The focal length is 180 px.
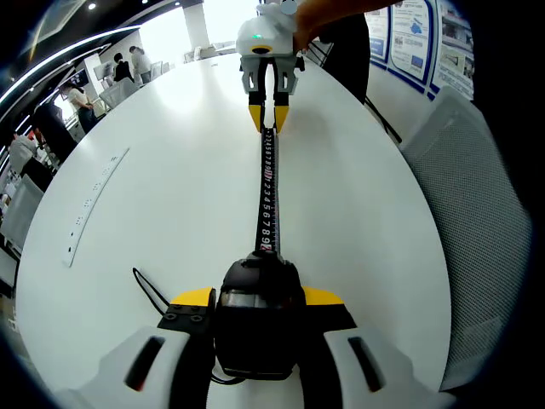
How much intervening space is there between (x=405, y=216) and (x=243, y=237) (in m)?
0.211

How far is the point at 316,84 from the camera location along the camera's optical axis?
1.523 ft

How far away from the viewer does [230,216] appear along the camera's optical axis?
0.201 meters

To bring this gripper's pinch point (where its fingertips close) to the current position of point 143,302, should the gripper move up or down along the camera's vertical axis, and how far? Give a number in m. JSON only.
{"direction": "down", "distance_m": 0.047}

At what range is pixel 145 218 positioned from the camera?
203mm

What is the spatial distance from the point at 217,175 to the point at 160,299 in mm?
173

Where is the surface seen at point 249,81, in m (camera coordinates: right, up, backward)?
(-0.026, 0.188, -0.223)

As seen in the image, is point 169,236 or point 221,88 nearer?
point 169,236

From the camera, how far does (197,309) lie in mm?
76

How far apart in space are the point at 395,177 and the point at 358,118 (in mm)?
185

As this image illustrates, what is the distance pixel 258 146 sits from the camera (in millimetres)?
271

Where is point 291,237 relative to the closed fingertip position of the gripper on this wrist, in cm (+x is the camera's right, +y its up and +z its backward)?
(2.2, 2.7, -6.8)

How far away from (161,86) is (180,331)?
105.9 centimetres

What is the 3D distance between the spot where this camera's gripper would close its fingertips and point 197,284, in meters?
0.085

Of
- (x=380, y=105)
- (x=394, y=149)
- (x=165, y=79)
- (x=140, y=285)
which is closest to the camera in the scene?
(x=140, y=285)

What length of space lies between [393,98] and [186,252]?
77.17 inches

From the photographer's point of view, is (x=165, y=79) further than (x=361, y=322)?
Yes

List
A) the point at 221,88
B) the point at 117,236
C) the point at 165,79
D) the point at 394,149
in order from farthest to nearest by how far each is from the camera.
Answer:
the point at 165,79 → the point at 221,88 → the point at 394,149 → the point at 117,236

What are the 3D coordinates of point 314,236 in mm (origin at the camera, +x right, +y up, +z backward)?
(50, -32, -183)

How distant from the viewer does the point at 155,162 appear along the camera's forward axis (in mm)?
271

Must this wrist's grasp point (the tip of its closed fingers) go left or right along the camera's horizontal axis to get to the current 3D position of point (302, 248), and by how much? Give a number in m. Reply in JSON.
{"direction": "right", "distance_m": 0.032}

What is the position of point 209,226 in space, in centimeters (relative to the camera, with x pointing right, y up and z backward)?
(-6.6, -2.2, -19.5)

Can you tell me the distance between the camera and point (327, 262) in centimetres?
16.6

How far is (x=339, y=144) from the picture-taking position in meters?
0.271

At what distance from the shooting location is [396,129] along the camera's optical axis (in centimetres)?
127.8

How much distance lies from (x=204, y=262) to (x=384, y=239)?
0.659 feet

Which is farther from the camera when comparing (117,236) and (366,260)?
(117,236)
